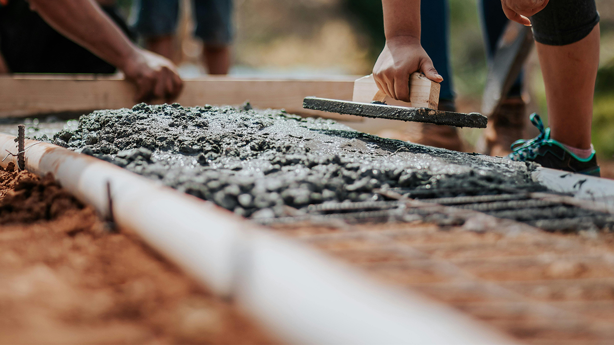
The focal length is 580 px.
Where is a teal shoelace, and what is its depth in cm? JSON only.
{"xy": [531, 144], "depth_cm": 108.1}
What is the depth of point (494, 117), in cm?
150.2
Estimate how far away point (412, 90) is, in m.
0.972
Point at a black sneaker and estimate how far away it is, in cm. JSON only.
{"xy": [552, 153], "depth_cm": 105.5}
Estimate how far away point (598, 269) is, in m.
0.613
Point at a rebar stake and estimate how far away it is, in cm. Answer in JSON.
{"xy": [21, 147], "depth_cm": 87.5}
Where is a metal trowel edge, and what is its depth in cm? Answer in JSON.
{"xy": [396, 111], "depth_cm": 98.7}
